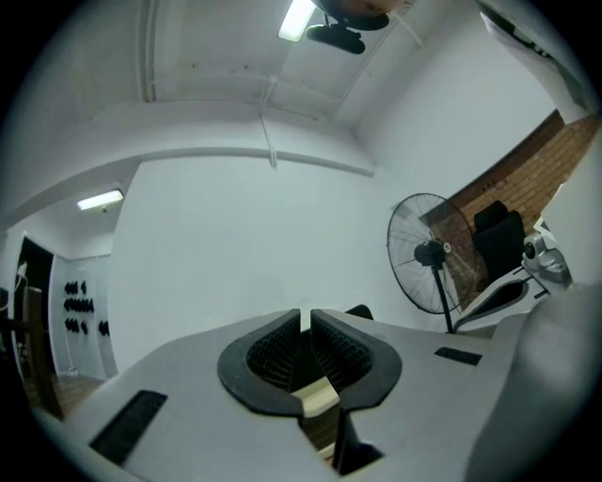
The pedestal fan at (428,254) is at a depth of 77.2 cm.
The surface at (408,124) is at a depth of 125.1 cm.
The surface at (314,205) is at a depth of 100.7 cm.
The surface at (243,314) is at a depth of 55.5 cm.
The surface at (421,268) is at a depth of 81.7 cm.
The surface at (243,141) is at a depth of 94.4 cm.
